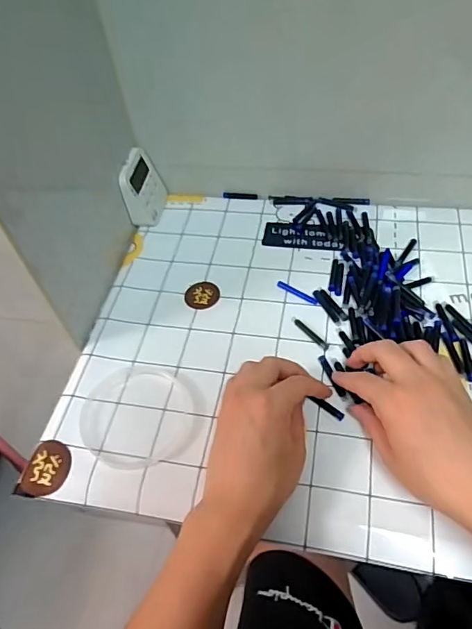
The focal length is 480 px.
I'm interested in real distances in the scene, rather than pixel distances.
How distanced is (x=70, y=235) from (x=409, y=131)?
0.448 m

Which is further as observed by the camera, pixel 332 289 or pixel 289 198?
pixel 289 198

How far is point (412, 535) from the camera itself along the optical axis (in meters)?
0.375

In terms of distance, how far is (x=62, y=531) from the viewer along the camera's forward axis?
1.387 meters

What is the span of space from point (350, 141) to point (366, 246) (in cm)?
13.2

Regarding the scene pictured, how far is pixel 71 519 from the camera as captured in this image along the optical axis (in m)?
1.412

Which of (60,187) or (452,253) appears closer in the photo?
(452,253)

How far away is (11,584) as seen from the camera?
49.54 inches

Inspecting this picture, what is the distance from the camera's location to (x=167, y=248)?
0.600 m

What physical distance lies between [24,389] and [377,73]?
1062 millimetres

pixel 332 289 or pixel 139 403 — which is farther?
pixel 332 289

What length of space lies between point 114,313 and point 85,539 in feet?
3.816

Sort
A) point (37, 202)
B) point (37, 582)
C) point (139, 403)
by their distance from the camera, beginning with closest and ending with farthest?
point (139, 403)
point (37, 202)
point (37, 582)

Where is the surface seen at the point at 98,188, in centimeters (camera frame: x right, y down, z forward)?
(-18.4, -16.8, 63.6)

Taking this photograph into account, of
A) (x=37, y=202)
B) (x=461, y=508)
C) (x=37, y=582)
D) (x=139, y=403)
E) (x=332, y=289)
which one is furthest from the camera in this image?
(x=37, y=582)

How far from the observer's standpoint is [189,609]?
314 millimetres

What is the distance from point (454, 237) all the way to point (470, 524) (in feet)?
1.173

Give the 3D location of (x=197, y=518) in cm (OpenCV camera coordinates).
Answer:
(-2.8, 15.0, 35.1)

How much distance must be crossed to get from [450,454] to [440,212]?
366 millimetres

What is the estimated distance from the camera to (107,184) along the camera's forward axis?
25.10 inches

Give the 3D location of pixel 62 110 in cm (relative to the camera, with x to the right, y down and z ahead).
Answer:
(-21.1, -24.7, 57.9)

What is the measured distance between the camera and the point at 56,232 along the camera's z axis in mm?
634

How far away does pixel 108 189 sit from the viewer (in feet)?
2.106
